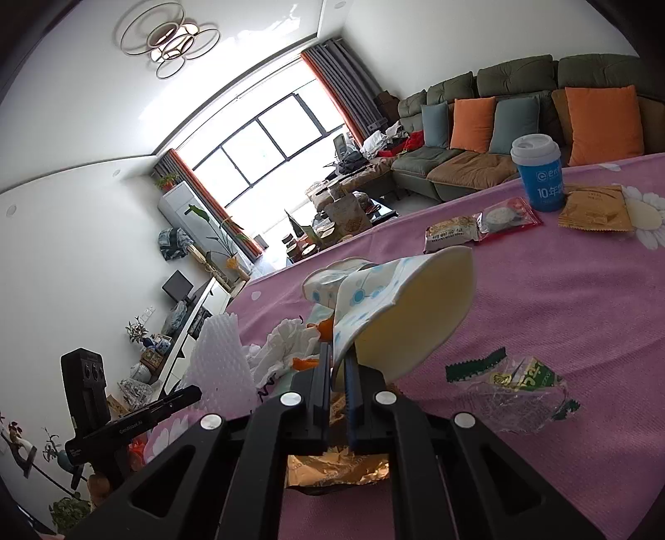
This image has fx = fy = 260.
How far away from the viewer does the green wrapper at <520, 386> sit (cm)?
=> The green wrapper at <520, 386> sits about 9.6 cm away.
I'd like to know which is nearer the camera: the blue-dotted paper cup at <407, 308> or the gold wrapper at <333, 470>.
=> The gold wrapper is closer.
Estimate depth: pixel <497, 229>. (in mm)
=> Around 204 mm.
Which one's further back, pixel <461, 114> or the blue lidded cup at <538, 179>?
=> That's pixel <461, 114>.
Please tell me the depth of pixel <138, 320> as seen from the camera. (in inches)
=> Somewhere near 69.9 in.
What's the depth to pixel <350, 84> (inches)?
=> The camera is 99.7 in from pixel <350, 84>.
